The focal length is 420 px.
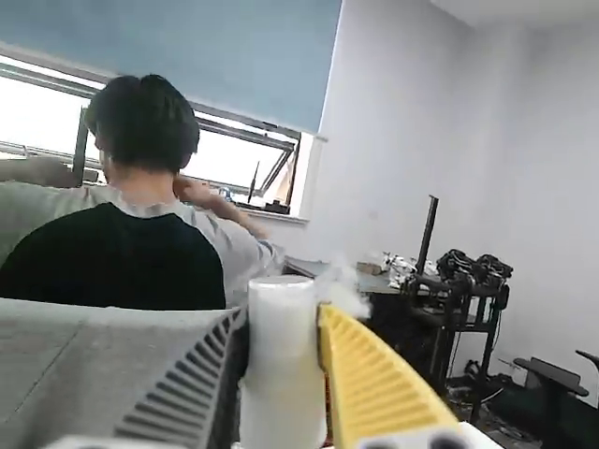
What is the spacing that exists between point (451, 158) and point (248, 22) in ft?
5.758

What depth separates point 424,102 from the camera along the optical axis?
3.027 meters

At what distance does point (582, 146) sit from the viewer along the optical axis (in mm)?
2544

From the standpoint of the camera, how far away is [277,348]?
0.384 feet

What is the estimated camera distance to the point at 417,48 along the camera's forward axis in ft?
9.708

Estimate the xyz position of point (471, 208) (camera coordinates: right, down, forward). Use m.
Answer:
(1.225, -0.127, 3.049)

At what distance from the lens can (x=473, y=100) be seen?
3147mm

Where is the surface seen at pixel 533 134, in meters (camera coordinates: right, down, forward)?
(1.536, -0.605, 2.800)

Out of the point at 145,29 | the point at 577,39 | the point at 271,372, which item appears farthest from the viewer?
the point at 577,39

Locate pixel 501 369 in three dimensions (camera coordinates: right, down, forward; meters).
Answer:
(1.285, 0.920, 2.725)

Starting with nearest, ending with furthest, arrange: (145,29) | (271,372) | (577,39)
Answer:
(271,372)
(145,29)
(577,39)

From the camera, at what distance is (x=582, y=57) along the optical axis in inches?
103.63

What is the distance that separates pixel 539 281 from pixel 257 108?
1998 millimetres

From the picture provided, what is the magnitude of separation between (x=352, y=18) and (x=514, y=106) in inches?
50.23

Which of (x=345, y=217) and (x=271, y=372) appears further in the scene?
(x=345, y=217)

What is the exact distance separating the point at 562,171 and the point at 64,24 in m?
2.843

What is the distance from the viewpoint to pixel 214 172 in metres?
2.469

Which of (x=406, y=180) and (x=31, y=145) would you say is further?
(x=406, y=180)

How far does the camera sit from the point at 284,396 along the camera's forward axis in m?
0.118

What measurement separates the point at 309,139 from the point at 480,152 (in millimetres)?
1317

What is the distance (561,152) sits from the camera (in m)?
2.643

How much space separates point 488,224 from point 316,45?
1658mm

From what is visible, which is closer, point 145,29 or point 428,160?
point 145,29
